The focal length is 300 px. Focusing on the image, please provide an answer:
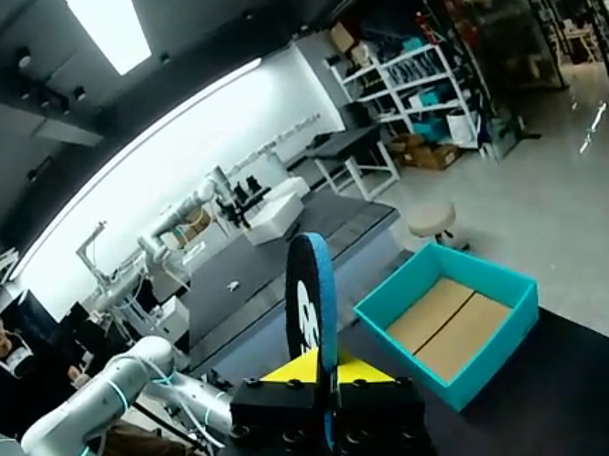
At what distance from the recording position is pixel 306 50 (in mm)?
4382

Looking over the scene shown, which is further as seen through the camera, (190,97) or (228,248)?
(190,97)

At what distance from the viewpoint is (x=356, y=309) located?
0.761 metres

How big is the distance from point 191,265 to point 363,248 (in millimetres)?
3043

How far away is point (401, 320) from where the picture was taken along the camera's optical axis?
80.4 centimetres

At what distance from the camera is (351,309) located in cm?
99.1

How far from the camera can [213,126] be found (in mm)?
4317

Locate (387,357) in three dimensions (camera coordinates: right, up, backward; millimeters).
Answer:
(220, -351, -729)

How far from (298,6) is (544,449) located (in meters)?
5.389

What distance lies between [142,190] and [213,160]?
1234mm

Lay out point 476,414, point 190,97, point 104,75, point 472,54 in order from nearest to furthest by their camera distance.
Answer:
point 476,414
point 472,54
point 104,75
point 190,97

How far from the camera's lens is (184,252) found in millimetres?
4200

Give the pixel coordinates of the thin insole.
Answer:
[310, 303]

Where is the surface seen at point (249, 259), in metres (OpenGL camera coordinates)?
(-0.366, -0.210, -1.962)

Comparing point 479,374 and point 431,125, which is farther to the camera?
point 431,125

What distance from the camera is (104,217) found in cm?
404.0

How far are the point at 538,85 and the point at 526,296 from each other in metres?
5.586

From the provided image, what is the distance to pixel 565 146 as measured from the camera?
82.03 inches
